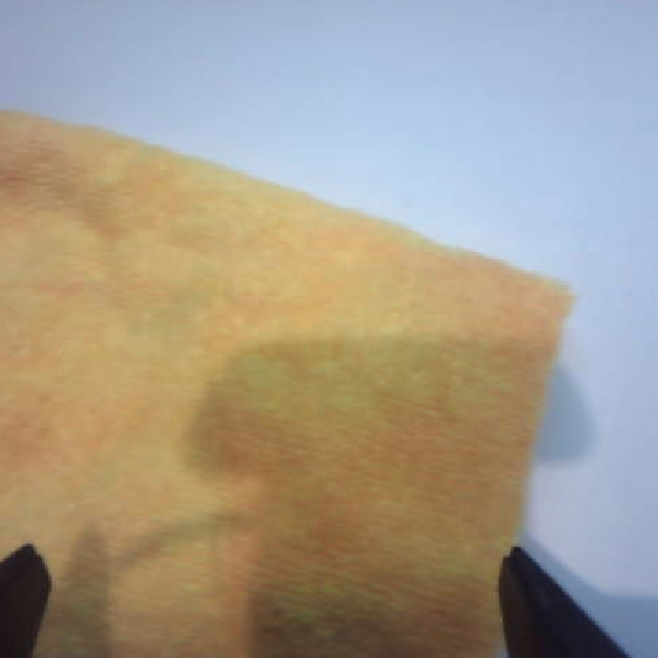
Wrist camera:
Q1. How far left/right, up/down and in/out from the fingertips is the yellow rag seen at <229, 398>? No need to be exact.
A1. 0.01 meters left, then 0.00 meters up, then 0.04 meters forward

